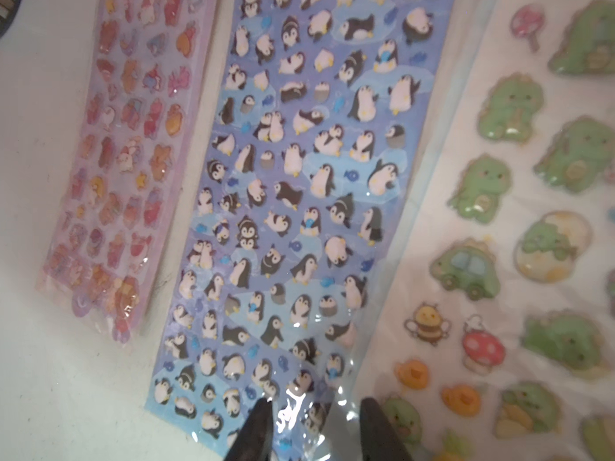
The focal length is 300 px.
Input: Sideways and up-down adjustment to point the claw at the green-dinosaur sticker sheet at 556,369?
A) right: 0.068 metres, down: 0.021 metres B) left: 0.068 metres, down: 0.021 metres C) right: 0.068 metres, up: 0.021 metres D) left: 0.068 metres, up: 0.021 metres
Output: C) right: 0.068 metres, up: 0.021 metres
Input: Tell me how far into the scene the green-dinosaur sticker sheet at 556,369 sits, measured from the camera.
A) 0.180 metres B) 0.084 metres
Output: B) 0.084 metres
